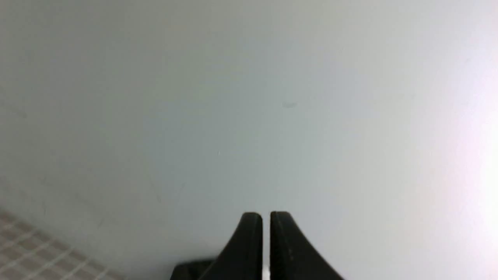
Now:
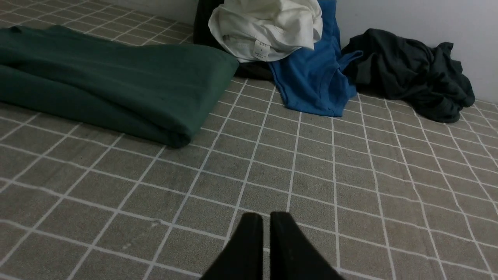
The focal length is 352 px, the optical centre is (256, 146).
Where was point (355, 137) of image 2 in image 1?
out of view
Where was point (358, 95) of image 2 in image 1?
out of view
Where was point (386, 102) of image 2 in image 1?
out of view
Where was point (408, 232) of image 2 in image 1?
out of view
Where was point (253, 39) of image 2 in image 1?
out of view
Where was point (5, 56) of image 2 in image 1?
out of view
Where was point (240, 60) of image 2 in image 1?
out of view
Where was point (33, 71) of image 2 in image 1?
out of view
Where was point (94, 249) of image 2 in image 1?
out of view
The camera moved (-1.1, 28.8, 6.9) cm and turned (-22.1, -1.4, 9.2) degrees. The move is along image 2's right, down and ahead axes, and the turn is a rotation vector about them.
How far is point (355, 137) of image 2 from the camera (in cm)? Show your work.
In image 1: out of view, so can't triangulate
Estimated depth ≈ 48.6 cm
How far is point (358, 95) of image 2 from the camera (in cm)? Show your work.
In image 1: out of view, so can't triangulate
Estimated depth ≈ 62.5 cm
